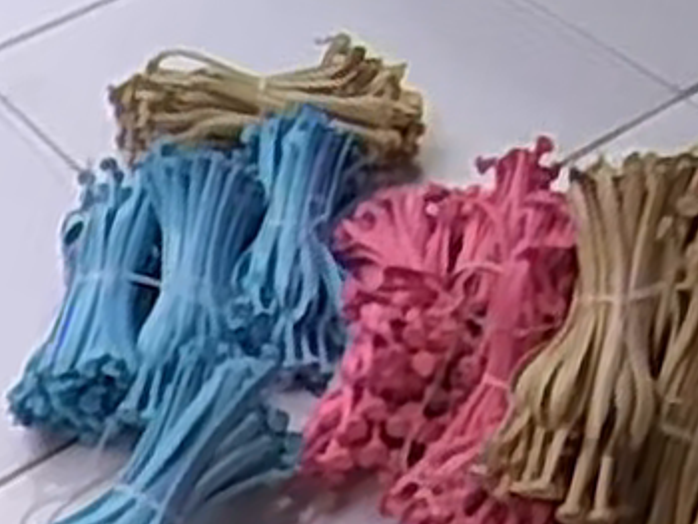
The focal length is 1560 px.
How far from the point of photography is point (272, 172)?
3.338 feet

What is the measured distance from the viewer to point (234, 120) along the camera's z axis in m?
1.066

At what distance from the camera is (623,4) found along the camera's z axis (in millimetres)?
1587

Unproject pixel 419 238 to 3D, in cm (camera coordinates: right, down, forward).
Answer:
(4.4, -1.5, 97.8)

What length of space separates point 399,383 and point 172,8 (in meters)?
0.575

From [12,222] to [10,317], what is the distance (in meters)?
0.102

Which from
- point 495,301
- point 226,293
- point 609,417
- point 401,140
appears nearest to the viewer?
point 609,417

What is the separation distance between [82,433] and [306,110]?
0.892 ft

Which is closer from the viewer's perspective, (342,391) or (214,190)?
(342,391)

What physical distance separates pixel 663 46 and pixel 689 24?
47mm

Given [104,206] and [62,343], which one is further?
[104,206]

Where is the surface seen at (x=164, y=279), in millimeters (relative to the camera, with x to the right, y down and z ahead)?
(-113, 11, 950)

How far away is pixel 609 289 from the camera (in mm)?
784

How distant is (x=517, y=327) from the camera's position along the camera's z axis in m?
0.806

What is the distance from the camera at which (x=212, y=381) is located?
849mm

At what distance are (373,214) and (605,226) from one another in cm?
22.7

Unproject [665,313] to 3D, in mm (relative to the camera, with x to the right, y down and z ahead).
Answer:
(157, 26, 781)

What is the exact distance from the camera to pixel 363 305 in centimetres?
85.8

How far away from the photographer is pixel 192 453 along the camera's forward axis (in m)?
0.838

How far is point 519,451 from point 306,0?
0.698 m

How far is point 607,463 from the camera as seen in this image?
746mm

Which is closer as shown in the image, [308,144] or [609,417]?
[609,417]

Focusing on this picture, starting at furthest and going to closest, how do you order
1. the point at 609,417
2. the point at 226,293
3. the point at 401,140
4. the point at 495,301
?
the point at 401,140 > the point at 226,293 > the point at 495,301 > the point at 609,417
